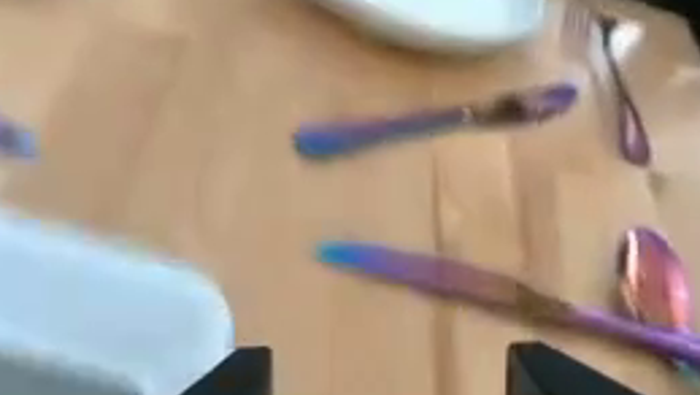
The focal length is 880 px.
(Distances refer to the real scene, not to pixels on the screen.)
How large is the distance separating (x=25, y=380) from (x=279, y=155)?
178 millimetres

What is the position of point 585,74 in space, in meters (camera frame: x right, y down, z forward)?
(0.158, -0.083, 0.606)

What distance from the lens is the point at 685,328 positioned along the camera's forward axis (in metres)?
0.422

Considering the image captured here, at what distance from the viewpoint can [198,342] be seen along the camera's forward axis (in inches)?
11.04

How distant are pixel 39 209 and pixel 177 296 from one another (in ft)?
0.326

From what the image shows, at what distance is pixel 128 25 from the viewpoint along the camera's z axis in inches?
17.99

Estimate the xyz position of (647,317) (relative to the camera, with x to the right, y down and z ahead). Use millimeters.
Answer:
(140, 57, 418)

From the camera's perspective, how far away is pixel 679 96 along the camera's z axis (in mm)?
633

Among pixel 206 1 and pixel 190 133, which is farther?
pixel 206 1

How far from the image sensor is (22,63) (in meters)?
0.404

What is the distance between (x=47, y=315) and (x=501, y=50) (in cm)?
37.1

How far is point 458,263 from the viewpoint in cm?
41.2

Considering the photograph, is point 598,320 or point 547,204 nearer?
point 598,320

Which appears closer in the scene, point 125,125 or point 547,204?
point 125,125

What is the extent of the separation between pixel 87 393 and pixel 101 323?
24mm

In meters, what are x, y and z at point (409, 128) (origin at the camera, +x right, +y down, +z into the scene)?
(0.031, -0.037, 0.477)

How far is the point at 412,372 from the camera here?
353 millimetres

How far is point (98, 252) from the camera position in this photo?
0.914ft

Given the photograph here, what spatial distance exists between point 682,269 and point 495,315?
0.109 m

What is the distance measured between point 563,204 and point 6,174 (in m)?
0.288

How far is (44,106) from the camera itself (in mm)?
388
